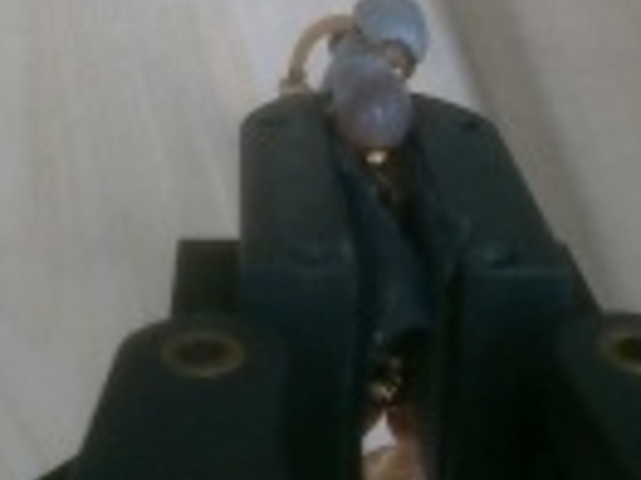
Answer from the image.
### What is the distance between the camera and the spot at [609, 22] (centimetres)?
19.2 centimetres

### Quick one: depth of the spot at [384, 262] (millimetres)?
91 millimetres

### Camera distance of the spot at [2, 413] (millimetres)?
174 millimetres

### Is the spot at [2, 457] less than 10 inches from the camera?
yes

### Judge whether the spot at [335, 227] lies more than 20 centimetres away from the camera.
no

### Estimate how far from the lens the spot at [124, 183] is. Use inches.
7.0 inches

